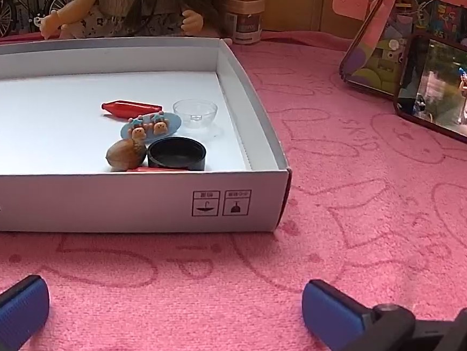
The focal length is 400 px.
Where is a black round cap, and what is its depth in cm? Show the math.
Pixel: (170, 153)
Edges: (147, 150), (206, 155)
Span in the image = √((206 - 147)² + (155 - 150)²) = 59 px
True span ≈ 3.4 cm
Distance = focal length × true span / span in the image = 400 × 3.4 / 59 = 23.1 cm
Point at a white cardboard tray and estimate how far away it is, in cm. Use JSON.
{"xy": [21, 158], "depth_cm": 23.9}
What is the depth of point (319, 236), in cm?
19.1
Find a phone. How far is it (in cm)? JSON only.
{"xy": [453, 90], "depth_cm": 28.0}
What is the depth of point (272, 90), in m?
0.342
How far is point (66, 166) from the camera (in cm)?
23.4
